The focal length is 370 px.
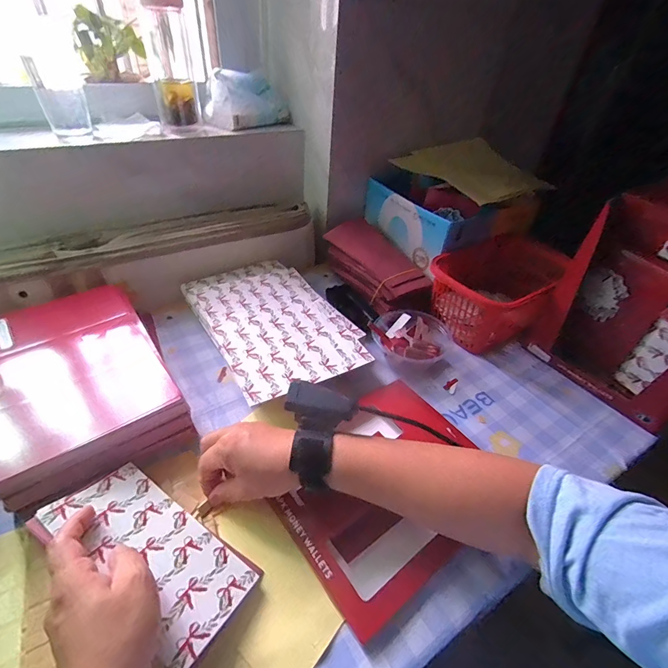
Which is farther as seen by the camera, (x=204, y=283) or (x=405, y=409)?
(x=204, y=283)

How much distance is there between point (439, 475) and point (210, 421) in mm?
286

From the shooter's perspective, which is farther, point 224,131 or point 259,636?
point 224,131

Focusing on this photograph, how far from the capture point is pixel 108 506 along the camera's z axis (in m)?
0.34

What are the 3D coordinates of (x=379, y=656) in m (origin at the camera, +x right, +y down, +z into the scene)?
(0.037, 0.261, 0.301)

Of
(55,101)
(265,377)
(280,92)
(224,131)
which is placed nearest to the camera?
(265,377)

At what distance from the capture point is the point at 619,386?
530 millimetres

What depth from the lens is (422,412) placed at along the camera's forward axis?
0.46 meters

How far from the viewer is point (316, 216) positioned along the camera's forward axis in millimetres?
746

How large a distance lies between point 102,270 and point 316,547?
0.49 meters

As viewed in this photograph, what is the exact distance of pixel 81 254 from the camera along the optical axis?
1.730 feet

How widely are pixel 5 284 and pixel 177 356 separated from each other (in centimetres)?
24.0

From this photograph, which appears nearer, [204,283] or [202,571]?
[202,571]

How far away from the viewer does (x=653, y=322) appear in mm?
470

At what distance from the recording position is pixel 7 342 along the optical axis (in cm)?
44.9

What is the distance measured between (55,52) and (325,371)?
2.914ft

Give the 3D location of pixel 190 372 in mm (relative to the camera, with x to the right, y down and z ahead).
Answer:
(-202, 54, 525)

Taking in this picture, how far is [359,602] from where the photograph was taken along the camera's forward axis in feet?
1.05

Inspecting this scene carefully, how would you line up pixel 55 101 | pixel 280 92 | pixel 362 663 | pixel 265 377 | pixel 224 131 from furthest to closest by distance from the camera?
1. pixel 280 92
2. pixel 224 131
3. pixel 55 101
4. pixel 265 377
5. pixel 362 663

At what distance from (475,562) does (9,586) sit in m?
0.42

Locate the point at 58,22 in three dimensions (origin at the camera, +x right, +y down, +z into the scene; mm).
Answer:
(-546, -619, 739)

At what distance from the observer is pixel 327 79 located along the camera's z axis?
593 mm

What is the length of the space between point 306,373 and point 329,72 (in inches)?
18.61
